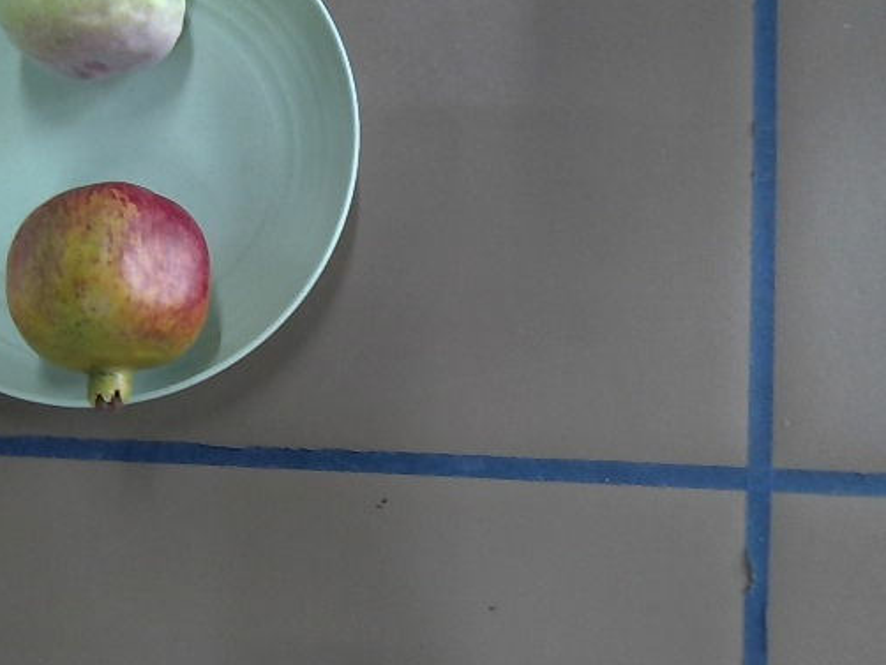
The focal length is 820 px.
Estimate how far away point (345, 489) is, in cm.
36.1
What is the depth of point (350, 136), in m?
0.341
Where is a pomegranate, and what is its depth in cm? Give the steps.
Location: (110, 260)
Edges: (32, 347), (188, 213)
Apparent span = √((188 − 32)² + (347 − 213)²) = 206 px
Actual span ≈ 7.8 cm
Distance from the camera = focal length × actual span / apparent span = 820 × 7.8 / 206 = 31.0 cm
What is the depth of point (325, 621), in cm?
35.7
